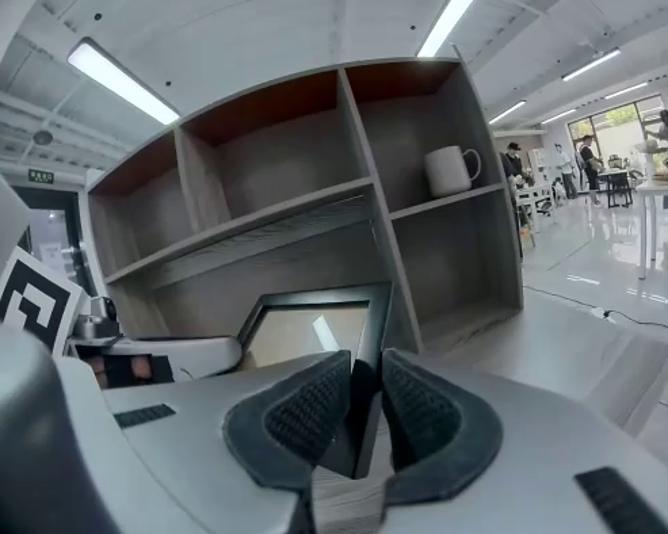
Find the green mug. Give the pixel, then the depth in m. Not in this picture
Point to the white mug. (x=447, y=170)
